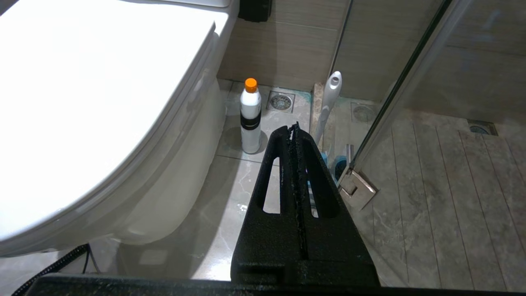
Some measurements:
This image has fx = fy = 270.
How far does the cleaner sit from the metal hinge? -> The distance is about 36.0 centimeters.
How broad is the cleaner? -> I'd estimate 5.9 centimeters.
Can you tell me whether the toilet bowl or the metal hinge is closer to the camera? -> The metal hinge, I think.
